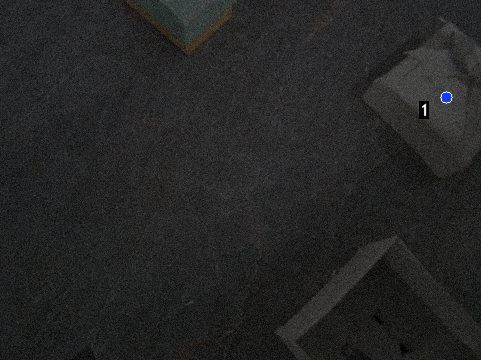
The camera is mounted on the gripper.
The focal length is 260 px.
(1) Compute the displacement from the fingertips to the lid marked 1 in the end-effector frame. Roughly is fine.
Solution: right: 5 inches, then up: 3 inches, then forward: 4 inches
